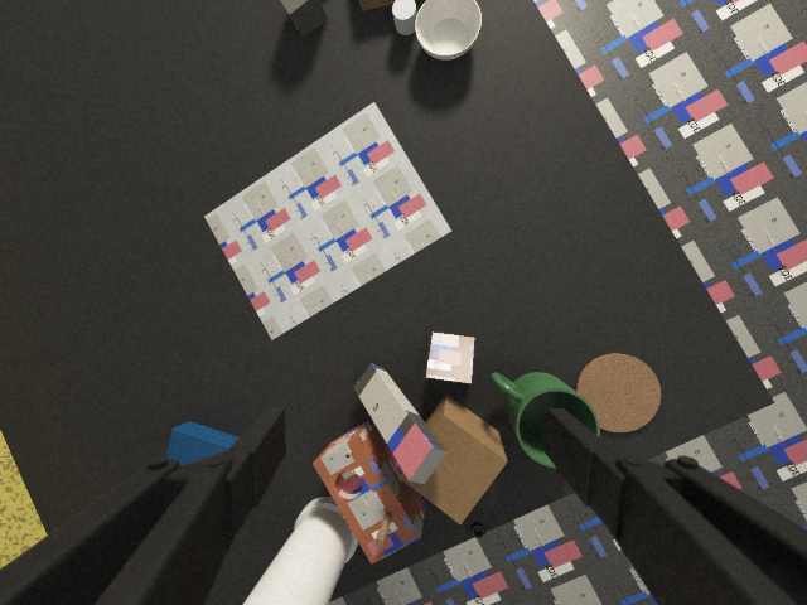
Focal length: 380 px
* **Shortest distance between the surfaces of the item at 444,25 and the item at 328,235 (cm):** 9.0
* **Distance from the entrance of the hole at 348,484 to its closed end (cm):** 1.2
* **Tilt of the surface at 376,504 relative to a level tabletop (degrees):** 0
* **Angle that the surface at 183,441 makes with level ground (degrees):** 0
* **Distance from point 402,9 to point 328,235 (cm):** 30.5
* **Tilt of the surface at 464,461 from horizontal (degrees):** 0
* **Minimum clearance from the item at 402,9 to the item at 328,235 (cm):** 9.7
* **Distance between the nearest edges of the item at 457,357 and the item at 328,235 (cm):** 10.5
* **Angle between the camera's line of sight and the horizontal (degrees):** 82
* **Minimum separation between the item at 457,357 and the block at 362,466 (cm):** 10.2
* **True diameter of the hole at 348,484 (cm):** 3.4
